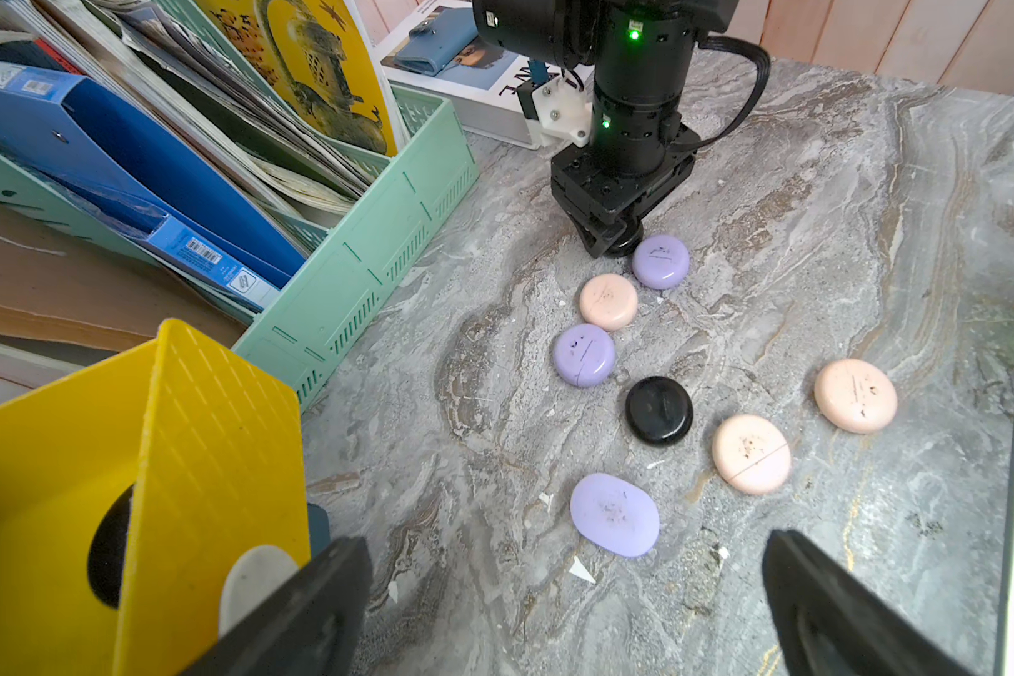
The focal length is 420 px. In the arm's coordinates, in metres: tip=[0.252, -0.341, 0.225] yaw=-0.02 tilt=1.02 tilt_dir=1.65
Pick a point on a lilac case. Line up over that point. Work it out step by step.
Lilac case: at (660, 261)
Going straight down, the gripper lands at: (617, 567)
Gap right in the picture ≈ 0.051 m
Gap up in the picture ≈ 0.211 m
Picture right, in the arm's axes = (cos(yaw), sin(yaw)) = (cos(-0.02), sin(-0.02)) = (1.000, -0.020)
Picture up, in the arm's axes = (-sin(yaw), cos(yaw)) = (0.020, 1.000)
Move = gap right · picture right + gap up · picture up = 0.051 · (1.000, -0.020) + 0.211 · (0.020, 1.000) = (0.055, 0.210) m
Goal = tip + move = (0.252, -0.341) + (0.055, 0.210) = (0.307, -0.131) m
Distance to move = √(0.055² + 0.210²) = 0.217 m
Lined up before the move (within 0.02 m)? 0.217 ≥ 0.02, so no
